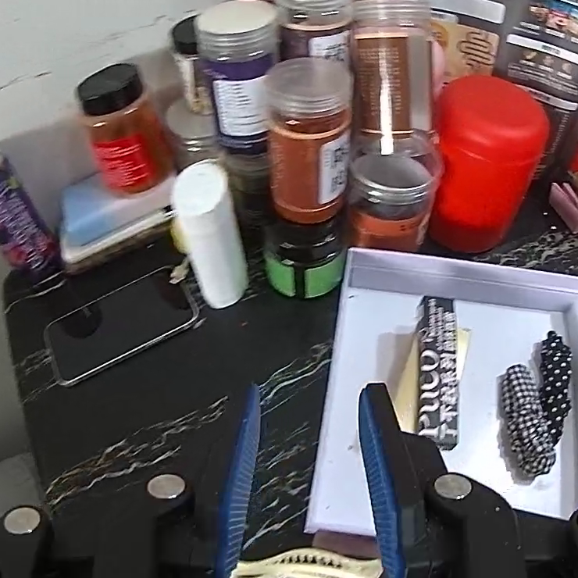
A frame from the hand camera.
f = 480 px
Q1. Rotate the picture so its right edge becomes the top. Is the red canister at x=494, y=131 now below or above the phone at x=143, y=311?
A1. Above

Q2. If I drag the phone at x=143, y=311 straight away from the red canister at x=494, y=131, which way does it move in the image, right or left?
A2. Left

